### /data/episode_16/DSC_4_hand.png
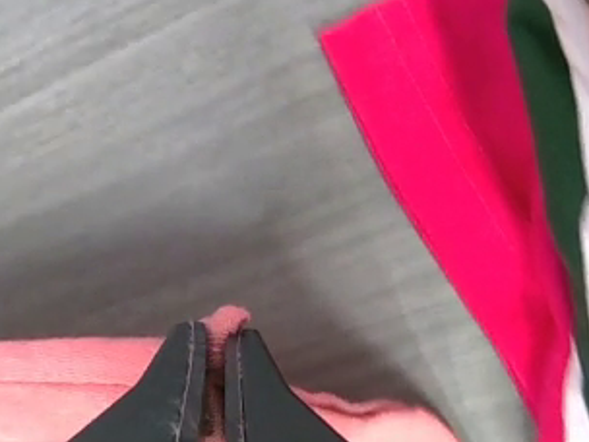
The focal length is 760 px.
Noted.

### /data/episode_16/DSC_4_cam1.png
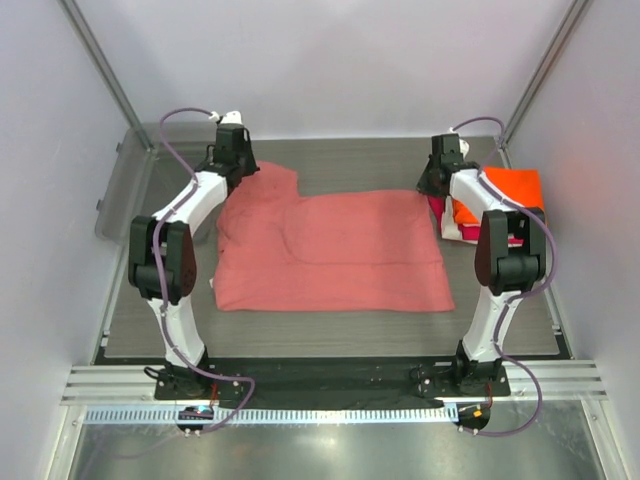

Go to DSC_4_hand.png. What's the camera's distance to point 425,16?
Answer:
I'd say 7.6 inches.
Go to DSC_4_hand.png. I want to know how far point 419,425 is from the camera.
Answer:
The camera is 8.3 inches from point 419,425.
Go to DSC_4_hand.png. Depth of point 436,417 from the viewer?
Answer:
8.4 inches from the camera.
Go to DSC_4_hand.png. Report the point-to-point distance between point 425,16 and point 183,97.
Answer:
They're about 2.6 inches apart.
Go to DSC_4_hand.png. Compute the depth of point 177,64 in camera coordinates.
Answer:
That's 8.2 inches.
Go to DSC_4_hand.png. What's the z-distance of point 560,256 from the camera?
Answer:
Point 560,256 sits about 6.8 inches away.
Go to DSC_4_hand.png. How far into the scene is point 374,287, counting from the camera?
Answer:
8.3 inches, roughly.
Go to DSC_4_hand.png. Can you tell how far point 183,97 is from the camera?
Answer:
Approximately 8.2 inches.
